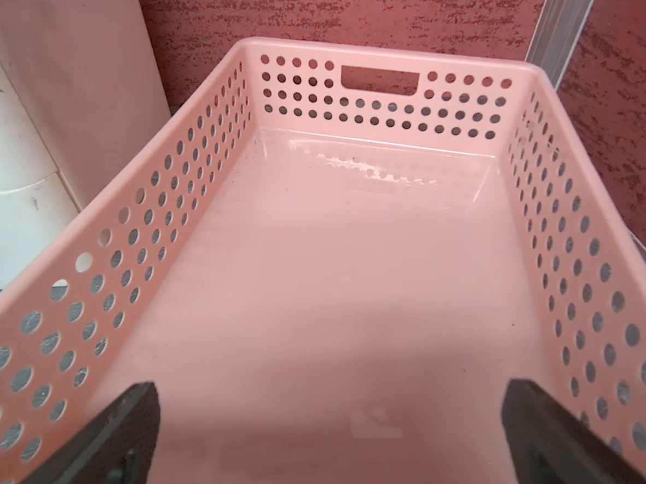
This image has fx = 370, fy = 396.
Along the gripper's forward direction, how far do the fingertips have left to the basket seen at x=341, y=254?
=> About 15.7 centimetres
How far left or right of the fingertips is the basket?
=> Right 0.9 centimetres
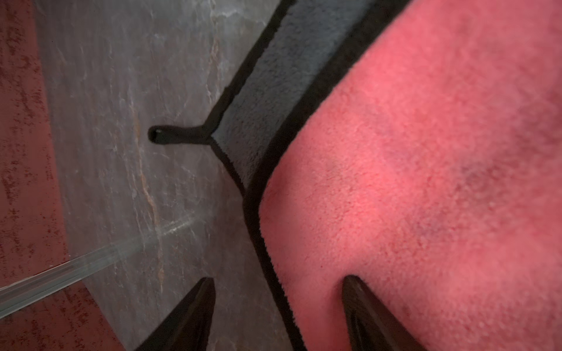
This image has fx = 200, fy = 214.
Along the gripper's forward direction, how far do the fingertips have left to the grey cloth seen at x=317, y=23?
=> About 3.8 centimetres
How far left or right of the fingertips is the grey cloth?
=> Right 1.6 centimetres
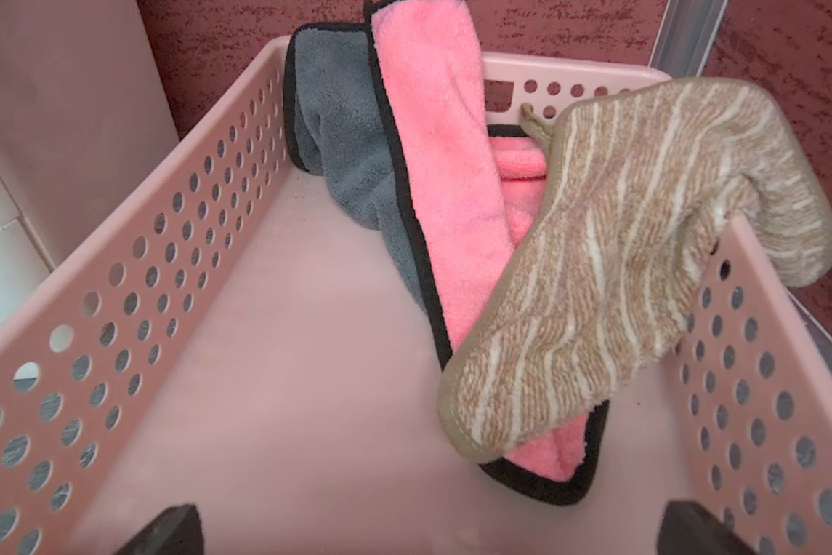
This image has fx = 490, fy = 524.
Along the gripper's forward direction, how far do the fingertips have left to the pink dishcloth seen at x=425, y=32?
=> About 26.2 centimetres
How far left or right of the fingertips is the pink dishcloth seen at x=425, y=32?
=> Left 0.2 centimetres
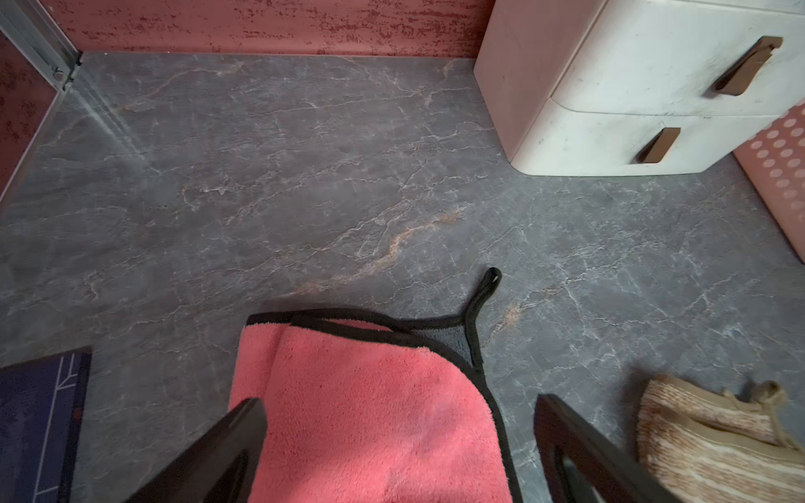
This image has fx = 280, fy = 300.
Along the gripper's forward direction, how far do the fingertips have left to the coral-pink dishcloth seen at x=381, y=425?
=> About 4.5 centimetres
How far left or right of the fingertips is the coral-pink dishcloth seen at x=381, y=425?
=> Left 1.1 centimetres
